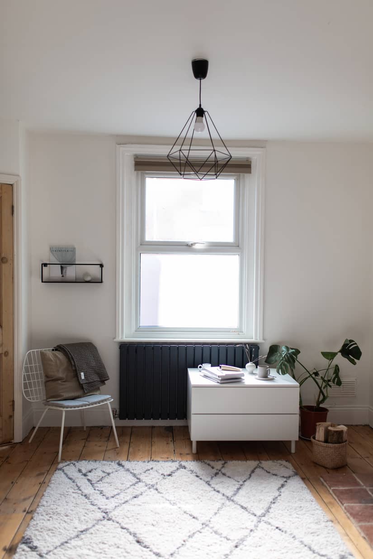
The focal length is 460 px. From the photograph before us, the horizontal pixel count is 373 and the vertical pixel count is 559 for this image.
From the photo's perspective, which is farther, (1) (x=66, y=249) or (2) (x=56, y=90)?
(1) (x=66, y=249)

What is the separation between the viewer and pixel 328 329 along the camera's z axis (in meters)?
4.03

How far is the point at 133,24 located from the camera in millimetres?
2051

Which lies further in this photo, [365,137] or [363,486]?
[365,137]

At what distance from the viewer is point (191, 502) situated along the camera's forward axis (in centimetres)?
268

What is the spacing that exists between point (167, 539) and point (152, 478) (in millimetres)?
676

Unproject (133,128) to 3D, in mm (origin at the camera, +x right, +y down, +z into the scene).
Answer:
(-418, -1198, 3643)

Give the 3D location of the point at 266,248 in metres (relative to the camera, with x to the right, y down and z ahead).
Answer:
(0.70, -0.27, 3.99)

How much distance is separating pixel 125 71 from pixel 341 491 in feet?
9.18

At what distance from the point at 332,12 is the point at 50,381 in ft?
9.68

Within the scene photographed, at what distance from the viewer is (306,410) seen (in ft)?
12.2

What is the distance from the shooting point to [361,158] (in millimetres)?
3992

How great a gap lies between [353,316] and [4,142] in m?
3.18

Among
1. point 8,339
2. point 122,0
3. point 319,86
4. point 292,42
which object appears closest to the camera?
point 122,0

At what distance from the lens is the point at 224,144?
364cm

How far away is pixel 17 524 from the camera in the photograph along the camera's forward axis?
2441 mm

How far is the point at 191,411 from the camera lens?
11.2 ft

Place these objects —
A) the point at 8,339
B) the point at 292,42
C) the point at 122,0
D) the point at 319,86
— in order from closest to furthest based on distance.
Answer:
the point at 122,0, the point at 292,42, the point at 319,86, the point at 8,339

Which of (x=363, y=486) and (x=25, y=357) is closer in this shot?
(x=363, y=486)

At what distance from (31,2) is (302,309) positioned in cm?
303

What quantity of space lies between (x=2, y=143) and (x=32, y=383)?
1.86m

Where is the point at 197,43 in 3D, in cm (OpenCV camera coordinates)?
(5, -114, 222)

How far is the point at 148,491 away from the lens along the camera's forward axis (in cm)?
281
